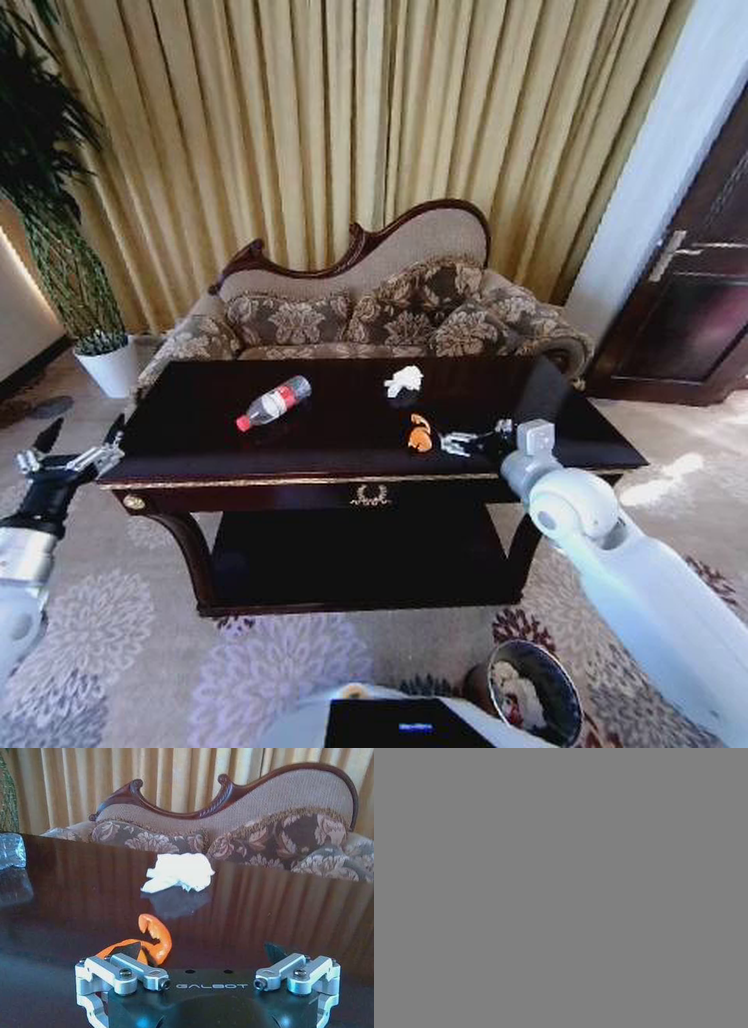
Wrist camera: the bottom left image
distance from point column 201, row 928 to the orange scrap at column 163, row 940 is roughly 6.6 centimetres
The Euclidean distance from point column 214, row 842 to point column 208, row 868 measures 110.2 centimetres.
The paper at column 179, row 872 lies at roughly 40.6 centimetres from the camera.
